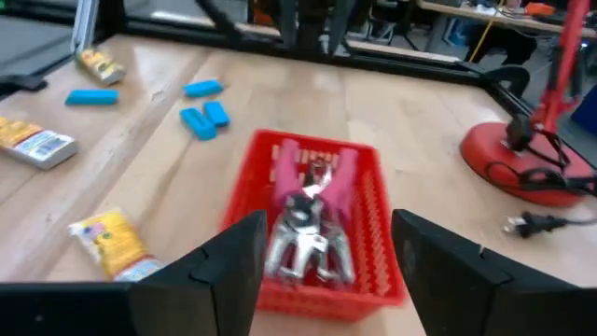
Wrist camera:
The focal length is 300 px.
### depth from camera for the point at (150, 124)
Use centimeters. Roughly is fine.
35

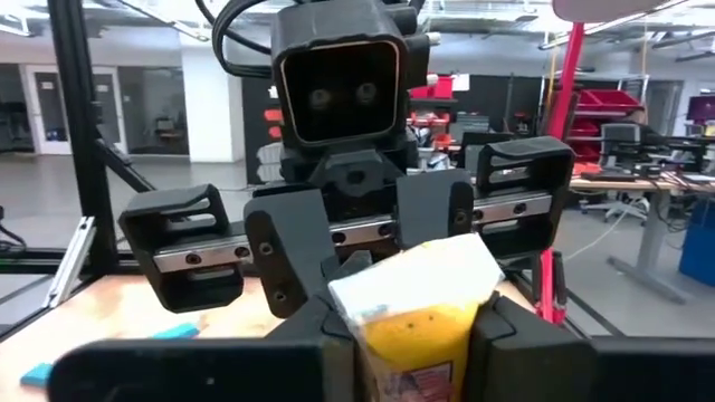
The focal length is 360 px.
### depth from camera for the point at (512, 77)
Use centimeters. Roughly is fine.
433

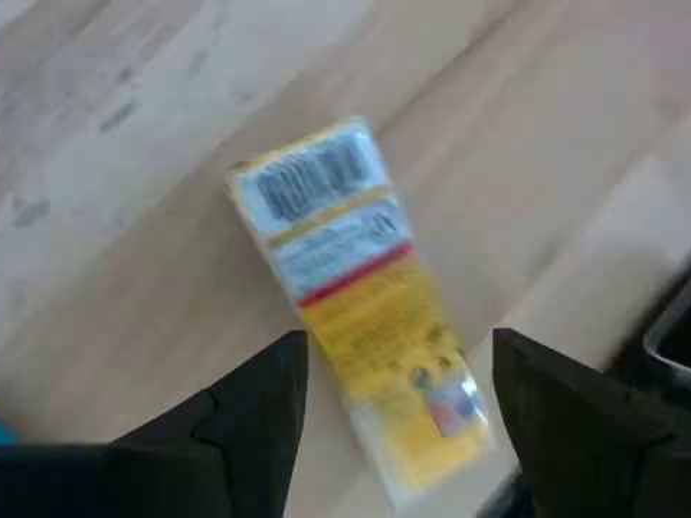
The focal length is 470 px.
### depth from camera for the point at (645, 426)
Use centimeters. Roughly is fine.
6

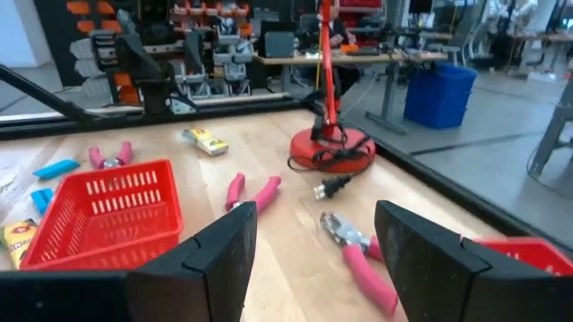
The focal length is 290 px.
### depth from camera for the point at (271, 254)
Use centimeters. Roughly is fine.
30

